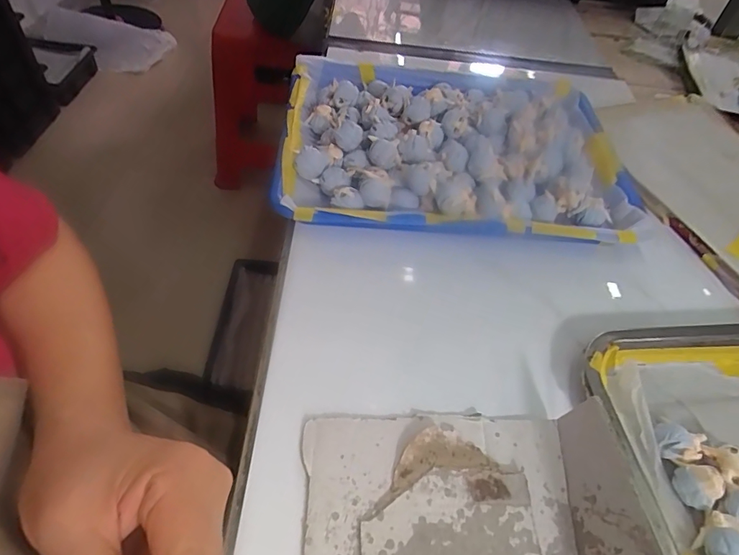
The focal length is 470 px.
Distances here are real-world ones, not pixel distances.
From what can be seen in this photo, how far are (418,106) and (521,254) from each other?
0.174 m

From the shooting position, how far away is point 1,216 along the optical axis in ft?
0.882

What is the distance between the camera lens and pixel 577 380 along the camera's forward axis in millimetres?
333

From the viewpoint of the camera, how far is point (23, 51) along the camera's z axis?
147.5cm

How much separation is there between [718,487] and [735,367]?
0.406ft

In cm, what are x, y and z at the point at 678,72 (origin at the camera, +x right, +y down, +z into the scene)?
(48.1, -32.0, 73.1)

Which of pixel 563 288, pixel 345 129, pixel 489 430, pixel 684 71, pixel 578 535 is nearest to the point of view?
pixel 578 535

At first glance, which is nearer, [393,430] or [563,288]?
[393,430]

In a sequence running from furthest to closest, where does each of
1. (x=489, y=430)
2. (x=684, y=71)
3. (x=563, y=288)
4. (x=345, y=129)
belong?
(x=684, y=71)
(x=345, y=129)
(x=563, y=288)
(x=489, y=430)

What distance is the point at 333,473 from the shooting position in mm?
280

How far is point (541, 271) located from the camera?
38.7 cm

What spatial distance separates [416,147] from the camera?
1.344 ft

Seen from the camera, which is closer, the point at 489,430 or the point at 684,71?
the point at 489,430

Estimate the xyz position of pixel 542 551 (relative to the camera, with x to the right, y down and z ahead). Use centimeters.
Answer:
(9.8, 15.4, 26.5)

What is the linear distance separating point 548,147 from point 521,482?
0.318 metres

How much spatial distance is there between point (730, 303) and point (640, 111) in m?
0.272

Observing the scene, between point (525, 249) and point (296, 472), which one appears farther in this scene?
point (525, 249)

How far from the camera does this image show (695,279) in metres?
0.411

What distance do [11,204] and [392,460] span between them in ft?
0.904

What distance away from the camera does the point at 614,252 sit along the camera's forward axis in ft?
1.304

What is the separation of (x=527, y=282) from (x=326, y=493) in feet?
0.746

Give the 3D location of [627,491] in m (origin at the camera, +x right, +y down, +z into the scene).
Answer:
(0.137, 0.113, 0.249)

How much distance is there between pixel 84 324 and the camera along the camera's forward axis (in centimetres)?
28.9
